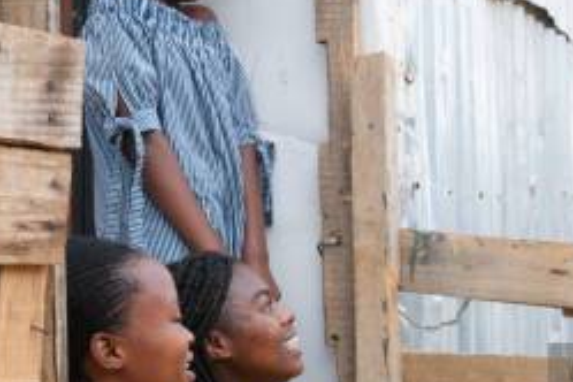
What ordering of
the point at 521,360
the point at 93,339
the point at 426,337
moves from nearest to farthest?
1. the point at 93,339
2. the point at 521,360
3. the point at 426,337

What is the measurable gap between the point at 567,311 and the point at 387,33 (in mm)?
914

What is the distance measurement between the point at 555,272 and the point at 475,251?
0.71 ft

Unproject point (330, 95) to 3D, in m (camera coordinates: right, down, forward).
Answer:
(0.11, -0.24, 3.30)

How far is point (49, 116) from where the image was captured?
176 cm

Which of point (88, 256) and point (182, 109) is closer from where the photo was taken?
point (88, 256)

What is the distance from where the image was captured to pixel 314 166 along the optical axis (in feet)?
10.9

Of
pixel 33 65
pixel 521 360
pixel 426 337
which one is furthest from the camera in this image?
pixel 426 337

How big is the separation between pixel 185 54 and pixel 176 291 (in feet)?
2.81

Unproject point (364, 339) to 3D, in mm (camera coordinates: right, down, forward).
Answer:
(187, 355, 3099)

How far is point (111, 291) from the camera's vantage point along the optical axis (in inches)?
87.4

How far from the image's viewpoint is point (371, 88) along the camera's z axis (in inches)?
125

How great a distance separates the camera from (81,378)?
2220 millimetres

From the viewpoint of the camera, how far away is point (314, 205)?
3313 millimetres

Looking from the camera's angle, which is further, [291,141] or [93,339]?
[291,141]

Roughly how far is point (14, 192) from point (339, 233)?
1597 millimetres

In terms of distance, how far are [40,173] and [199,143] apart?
4.55ft

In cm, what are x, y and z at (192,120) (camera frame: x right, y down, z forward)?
(-22, -17, 313)

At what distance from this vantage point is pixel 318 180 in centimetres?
330

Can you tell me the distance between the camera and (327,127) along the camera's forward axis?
3310 mm

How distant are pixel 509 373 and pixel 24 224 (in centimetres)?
153

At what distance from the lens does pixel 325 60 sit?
3.33m
